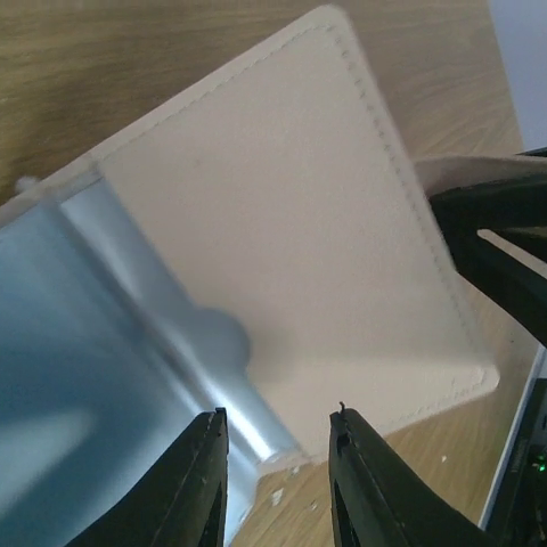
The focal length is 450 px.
After spinning the image a half circle, would the light blue credit card located at (16, 377) lie left or right of centre?

Right.

Gripper shoves the light blue credit card located at (16, 377) sideways, camera view: which way does it go, left or right?

Left.

